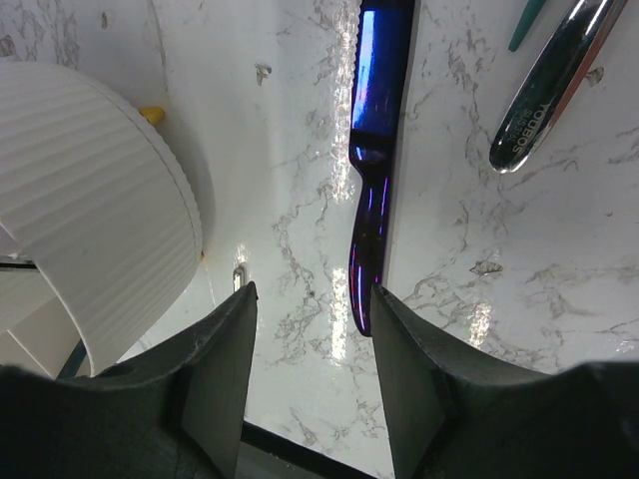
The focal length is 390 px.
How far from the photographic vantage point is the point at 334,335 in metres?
0.237

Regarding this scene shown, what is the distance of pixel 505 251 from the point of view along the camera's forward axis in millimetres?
163

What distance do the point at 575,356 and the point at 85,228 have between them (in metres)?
0.215

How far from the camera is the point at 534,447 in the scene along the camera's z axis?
0.144ft

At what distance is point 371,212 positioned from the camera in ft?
0.573

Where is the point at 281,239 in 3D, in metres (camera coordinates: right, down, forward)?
(-0.020, -0.001, 0.211)

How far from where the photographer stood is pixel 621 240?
0.142 m

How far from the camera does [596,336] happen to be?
0.167m

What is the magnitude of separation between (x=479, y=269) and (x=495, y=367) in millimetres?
107

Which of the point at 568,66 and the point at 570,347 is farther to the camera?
the point at 570,347

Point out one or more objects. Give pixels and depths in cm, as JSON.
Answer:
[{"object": "silver utensil handle", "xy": [548, 92], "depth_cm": 12.3}, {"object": "blue-handled utensil", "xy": [374, 131], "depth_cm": 15.3}]

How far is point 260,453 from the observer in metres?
0.373

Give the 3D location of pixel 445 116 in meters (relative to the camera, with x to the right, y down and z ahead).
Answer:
(0.047, -0.046, 0.144)

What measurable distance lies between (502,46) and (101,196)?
15.3 centimetres

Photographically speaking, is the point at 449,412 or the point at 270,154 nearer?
the point at 449,412

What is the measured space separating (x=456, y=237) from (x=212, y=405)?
123 mm

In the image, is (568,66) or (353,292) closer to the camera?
(568,66)

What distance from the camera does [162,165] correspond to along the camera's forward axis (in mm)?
180
